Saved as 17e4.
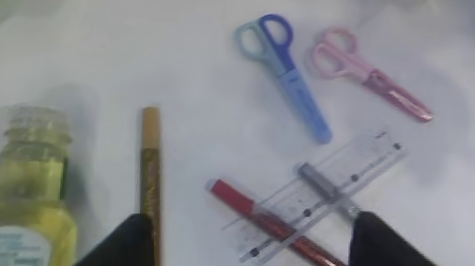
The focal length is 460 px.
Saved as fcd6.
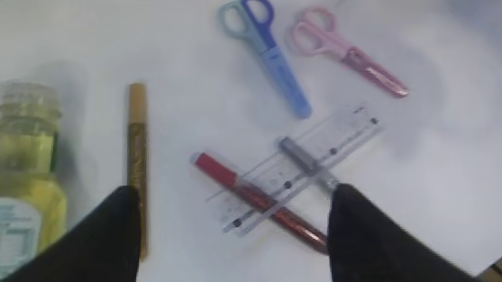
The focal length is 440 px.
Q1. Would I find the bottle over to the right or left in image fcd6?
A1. left

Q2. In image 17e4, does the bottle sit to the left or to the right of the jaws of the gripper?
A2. left

